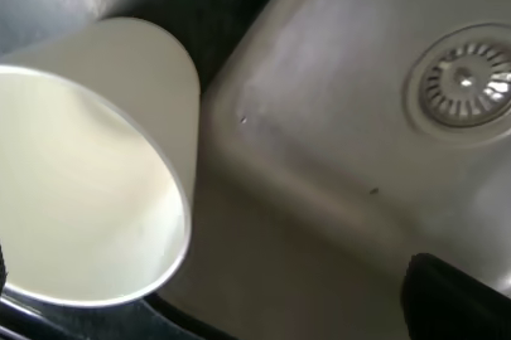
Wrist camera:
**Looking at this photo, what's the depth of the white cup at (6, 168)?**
5.5 inches

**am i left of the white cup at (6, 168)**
Nope

